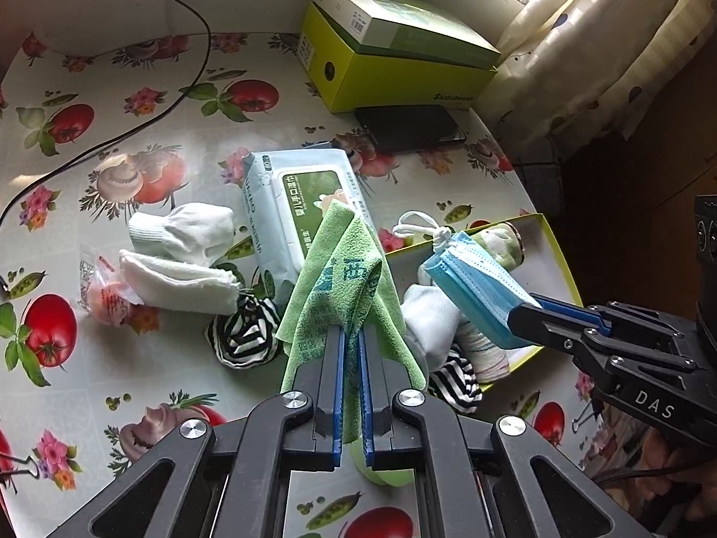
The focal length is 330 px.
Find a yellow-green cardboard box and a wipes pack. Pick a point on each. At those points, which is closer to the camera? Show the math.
Yellow-green cardboard box: at (347, 79), depth: about 34.9 cm
Wipes pack: at (289, 187), depth: about 25.3 cm
Comparison: 25.3 < 34.9
Closer to the camera: wipes pack
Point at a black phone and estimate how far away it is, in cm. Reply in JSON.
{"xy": [415, 127], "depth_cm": 42.1}
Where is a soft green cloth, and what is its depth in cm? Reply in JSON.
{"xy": [344, 284], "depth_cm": 12.0}
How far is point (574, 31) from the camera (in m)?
0.336
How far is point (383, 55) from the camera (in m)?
0.328
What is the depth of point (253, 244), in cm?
27.8
